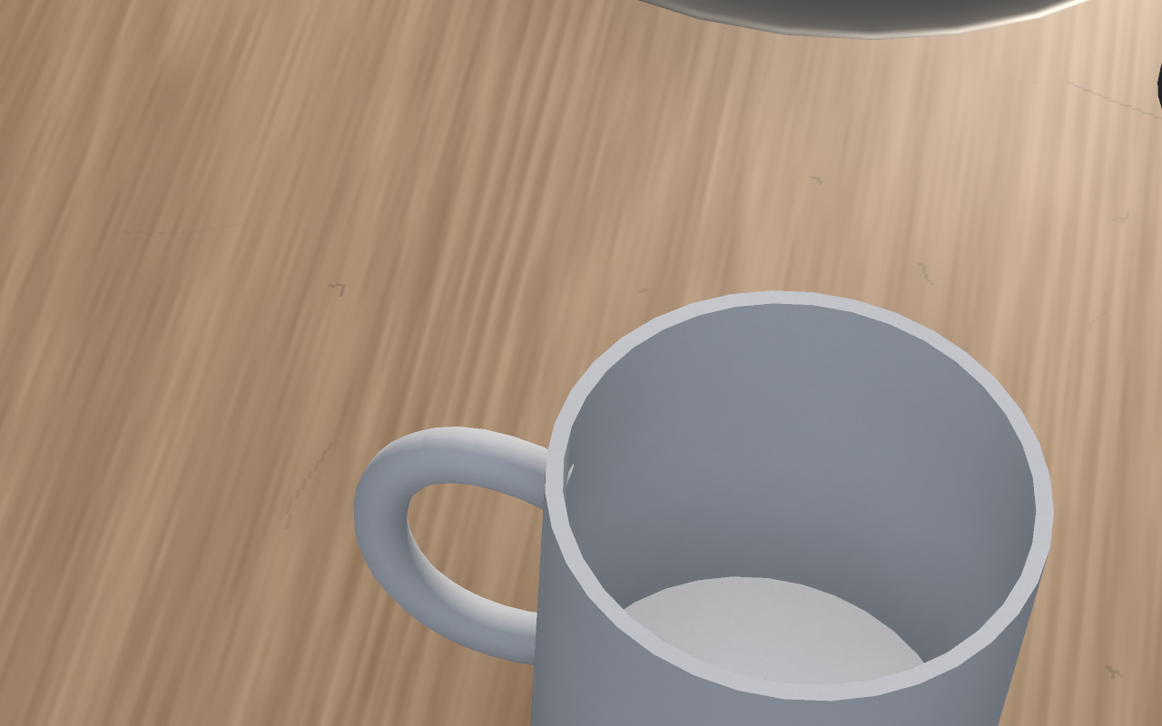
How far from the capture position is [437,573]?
21.47 inches

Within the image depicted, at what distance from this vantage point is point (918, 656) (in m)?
0.57

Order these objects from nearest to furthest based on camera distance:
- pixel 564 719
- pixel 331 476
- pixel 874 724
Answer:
pixel 874 724 < pixel 564 719 < pixel 331 476

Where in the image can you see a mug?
(751, 525)

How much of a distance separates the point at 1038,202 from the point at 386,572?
0.646 feet

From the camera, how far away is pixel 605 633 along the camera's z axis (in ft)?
1.56

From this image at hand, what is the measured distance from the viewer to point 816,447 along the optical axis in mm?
547

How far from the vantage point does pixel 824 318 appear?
20.40 inches

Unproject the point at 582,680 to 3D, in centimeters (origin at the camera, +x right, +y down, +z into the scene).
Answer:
(0.0, 5.4, 49.4)

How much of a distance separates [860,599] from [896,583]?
0.01m

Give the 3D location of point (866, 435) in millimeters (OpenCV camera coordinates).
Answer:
(53, 13, 539)

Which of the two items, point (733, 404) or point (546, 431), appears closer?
point (733, 404)

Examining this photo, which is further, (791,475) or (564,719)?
(791,475)

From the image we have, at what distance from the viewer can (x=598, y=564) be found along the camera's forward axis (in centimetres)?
55.3

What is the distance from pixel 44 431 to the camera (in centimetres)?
60.2

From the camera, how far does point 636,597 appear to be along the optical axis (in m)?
0.58

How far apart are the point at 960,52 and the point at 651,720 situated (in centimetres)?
25.3
